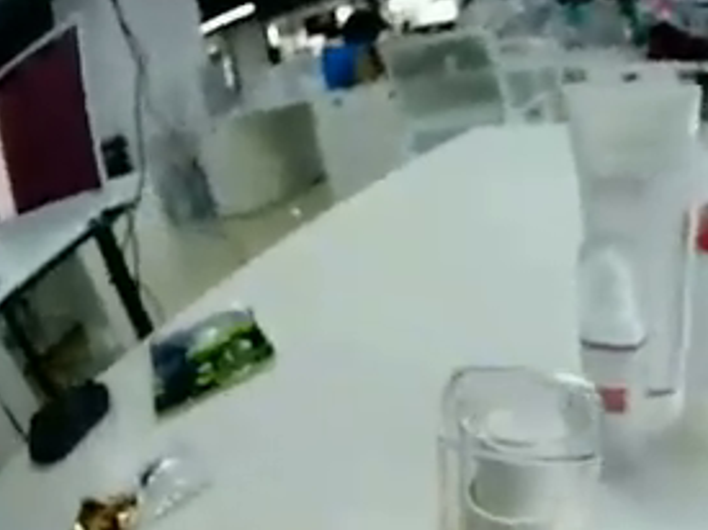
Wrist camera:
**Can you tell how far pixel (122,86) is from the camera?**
380.7 centimeters

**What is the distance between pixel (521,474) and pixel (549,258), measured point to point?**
44.1 centimeters

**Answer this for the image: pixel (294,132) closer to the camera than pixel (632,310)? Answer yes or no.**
no

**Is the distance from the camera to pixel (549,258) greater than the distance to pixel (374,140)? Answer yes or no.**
no

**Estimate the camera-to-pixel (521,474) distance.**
7.6 centimeters

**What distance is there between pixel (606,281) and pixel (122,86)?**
432.7 centimeters

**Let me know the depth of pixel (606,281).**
21.1 centimeters

